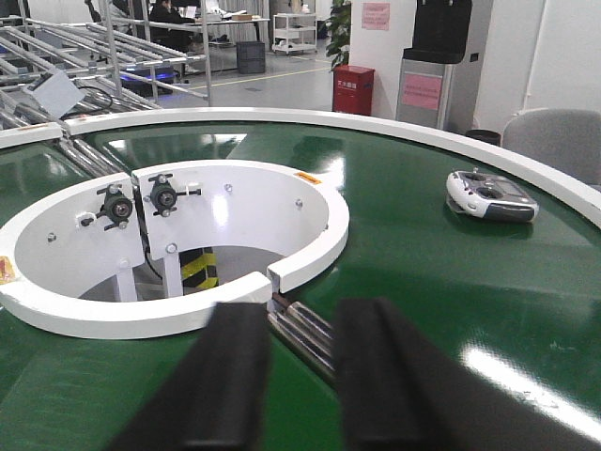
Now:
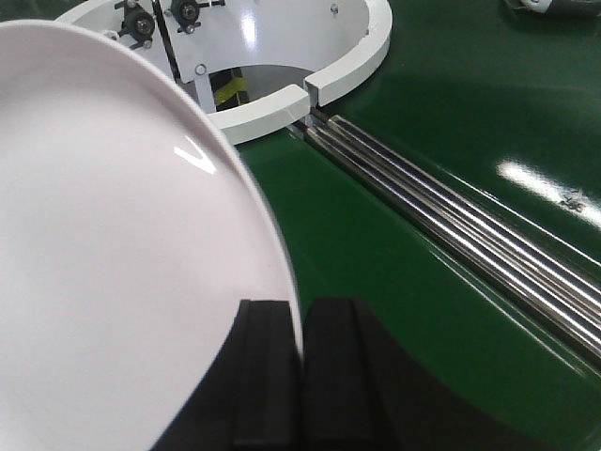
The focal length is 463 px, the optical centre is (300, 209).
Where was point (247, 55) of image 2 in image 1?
[217, 237]
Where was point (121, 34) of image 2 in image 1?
[99, 215]
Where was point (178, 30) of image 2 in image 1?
[155, 213]
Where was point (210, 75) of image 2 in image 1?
[180, 253]
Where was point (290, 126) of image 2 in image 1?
[252, 310]
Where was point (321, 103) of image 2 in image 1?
[283, 290]
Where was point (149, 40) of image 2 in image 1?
[125, 221]
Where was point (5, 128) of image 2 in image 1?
out of view
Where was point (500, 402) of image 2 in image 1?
out of view
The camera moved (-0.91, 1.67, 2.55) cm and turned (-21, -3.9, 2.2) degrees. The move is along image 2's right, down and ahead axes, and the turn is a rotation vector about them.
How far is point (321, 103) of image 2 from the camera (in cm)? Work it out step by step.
Same point in image 1: (283, 290)
Lens distortion: small
Without the rotation = (283, 290) rotated by (21, 3.9, -2.2) degrees = (315, 118)
Disparity in y = 118 − 103 = 15 px
Pixels from centre = 118 − 209 = -91 px
Depth = (focal length × move down − pixels from centre × move ahead) / disparity = (463 × 1.67 − (-91) × 2.55) / 15 = (773.21 − (-232.05)) / 15 = 1005.26 / 15 = 67.0 cm
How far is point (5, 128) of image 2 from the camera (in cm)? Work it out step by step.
Same point in image 1: out of view, so can't triangulate
Estimated depth ≈ 16.0 cm
